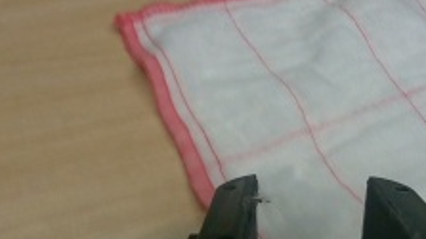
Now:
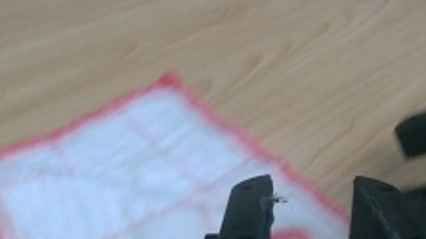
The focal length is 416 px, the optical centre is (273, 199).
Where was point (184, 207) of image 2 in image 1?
out of view
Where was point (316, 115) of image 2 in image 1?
out of view
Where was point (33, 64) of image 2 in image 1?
out of view
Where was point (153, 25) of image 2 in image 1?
out of view
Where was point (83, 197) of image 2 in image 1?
out of view
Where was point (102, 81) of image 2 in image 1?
out of view
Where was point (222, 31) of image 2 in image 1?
out of view
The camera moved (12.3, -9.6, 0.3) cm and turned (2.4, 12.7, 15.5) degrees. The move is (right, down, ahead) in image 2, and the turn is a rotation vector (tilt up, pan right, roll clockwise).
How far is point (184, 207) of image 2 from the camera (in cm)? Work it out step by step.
Same point in image 1: out of view, so can't triangulate
Depth ~ 22.5 cm
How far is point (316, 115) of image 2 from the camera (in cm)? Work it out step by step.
Same point in image 1: out of view, so can't triangulate
Depth ~ 28.5 cm
